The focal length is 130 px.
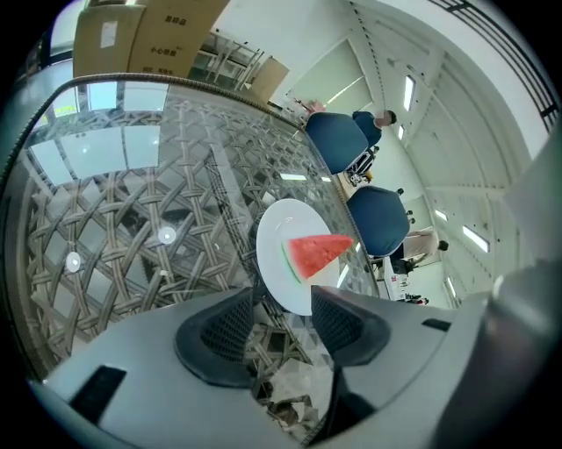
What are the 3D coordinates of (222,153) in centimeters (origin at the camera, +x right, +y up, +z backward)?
(-8.2, 9.6, -16.0)

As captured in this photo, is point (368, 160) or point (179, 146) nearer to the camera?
point (179, 146)

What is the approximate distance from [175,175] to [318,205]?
252 millimetres

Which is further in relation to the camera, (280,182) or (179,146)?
(280,182)

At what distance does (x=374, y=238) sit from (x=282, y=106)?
11.680ft

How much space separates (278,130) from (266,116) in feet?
0.161

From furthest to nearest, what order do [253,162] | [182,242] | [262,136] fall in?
[262,136] > [253,162] > [182,242]

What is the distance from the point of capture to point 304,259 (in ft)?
0.448

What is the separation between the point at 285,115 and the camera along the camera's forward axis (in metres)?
2.830

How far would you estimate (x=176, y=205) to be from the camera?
10.3 cm

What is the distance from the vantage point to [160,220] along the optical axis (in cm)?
9.0

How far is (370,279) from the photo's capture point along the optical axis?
314mm

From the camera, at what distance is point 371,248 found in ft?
2.298

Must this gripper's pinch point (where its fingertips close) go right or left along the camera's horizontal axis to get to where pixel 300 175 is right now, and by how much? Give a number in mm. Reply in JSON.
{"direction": "right", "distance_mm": 32}

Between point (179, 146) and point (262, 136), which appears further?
point (262, 136)

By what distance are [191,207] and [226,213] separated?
37mm

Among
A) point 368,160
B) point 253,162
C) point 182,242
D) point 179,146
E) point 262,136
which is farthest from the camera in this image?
point 368,160

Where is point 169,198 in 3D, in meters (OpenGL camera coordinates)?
(-0.105, 0.022, -0.100)

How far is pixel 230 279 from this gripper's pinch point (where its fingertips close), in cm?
5.7

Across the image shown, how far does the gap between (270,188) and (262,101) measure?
3193mm

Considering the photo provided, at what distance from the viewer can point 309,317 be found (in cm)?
15.5

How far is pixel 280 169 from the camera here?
23.7 cm

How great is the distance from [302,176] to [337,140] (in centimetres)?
64.1

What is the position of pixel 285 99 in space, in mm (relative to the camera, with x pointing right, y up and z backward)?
(82, 2967, -2505)

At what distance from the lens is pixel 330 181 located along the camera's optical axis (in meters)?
0.378

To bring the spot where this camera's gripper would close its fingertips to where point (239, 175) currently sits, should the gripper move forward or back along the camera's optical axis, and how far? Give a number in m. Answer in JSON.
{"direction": "forward", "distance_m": 0.057}

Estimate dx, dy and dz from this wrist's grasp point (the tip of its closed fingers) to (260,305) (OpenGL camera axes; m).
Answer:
(-0.031, -0.033, -0.014)
